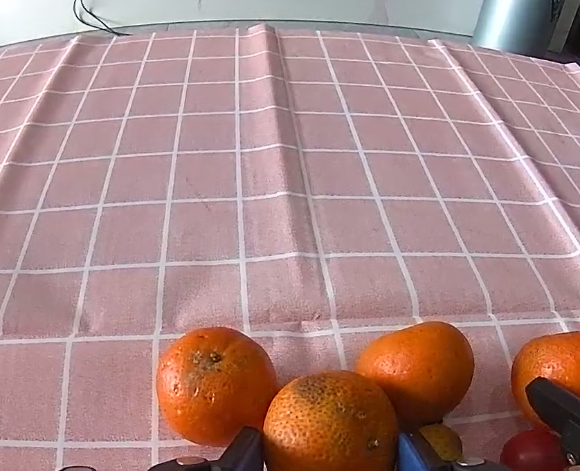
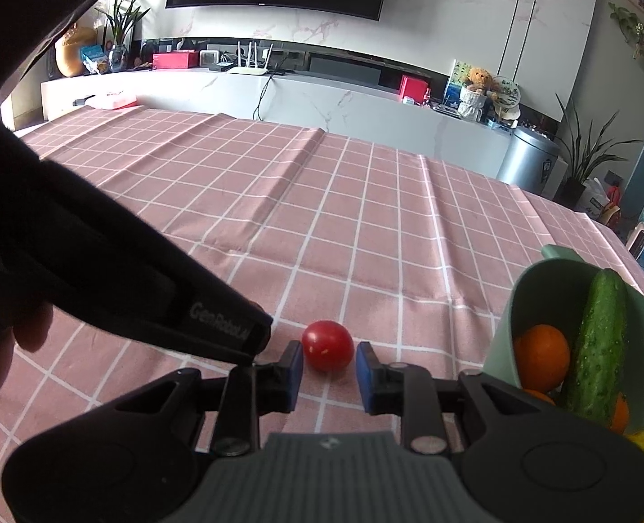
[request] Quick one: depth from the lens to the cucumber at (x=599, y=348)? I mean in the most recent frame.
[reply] About 13.1 centimeters.
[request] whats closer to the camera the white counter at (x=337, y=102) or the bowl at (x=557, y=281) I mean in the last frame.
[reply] The bowl.
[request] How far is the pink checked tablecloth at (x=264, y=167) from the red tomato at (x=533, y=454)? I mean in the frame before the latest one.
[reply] About 21.0 centimeters.
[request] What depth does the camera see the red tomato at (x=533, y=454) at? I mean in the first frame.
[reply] About 15.9 centimeters.
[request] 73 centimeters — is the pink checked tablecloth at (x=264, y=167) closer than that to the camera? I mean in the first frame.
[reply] Yes.
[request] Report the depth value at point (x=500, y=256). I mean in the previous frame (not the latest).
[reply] About 26.2 centimeters.
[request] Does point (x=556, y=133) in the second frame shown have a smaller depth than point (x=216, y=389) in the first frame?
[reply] No.
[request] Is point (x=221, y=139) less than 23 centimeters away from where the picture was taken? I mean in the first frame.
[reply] No.
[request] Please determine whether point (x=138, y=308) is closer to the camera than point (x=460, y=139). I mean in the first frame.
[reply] Yes.
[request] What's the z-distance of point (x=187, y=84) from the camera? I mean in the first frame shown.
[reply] About 37.5 centimeters.
